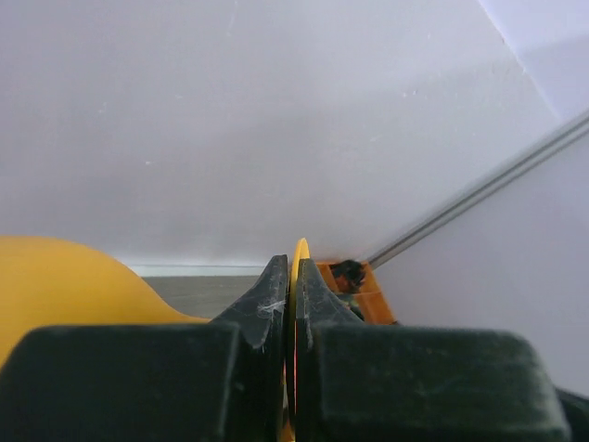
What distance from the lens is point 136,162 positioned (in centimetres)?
42.3

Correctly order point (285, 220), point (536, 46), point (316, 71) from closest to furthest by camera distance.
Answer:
point (316, 71), point (536, 46), point (285, 220)

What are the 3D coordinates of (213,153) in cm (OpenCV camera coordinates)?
(-10.1, -8.4, 45.4)

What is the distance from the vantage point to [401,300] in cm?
96.4

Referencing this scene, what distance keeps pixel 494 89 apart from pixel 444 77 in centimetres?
11.6

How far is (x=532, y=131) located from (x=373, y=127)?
39.2 centimetres

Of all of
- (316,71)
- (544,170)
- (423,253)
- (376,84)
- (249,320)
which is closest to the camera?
(249,320)

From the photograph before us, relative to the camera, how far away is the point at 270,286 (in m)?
0.108

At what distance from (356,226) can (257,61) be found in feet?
1.626

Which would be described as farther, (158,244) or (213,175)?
(158,244)

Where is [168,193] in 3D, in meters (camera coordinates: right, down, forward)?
(-0.171, -0.037, 0.490)

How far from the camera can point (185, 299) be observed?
62.6 centimetres

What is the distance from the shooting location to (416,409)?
30 mm

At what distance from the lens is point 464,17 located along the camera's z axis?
0.402 meters

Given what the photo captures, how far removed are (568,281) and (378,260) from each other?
426 millimetres

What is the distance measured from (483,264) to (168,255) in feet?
2.242

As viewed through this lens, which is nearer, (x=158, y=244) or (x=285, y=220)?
(x=158, y=244)

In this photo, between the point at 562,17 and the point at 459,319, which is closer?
the point at 562,17

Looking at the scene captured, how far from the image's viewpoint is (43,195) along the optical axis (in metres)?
0.414

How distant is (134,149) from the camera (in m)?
0.404

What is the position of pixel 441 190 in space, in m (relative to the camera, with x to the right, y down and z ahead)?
(0.321, -0.065, 0.788)

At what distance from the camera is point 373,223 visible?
0.810m

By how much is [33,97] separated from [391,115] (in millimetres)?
416
